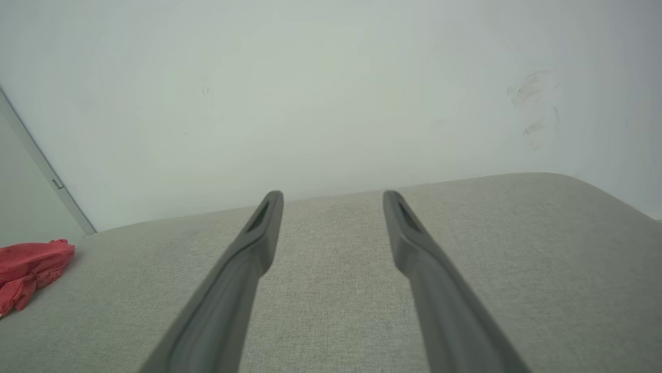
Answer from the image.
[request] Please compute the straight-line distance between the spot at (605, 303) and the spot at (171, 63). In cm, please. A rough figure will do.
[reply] 86
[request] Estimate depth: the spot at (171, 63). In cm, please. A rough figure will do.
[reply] 61
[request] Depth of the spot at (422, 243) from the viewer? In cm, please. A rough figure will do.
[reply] 8
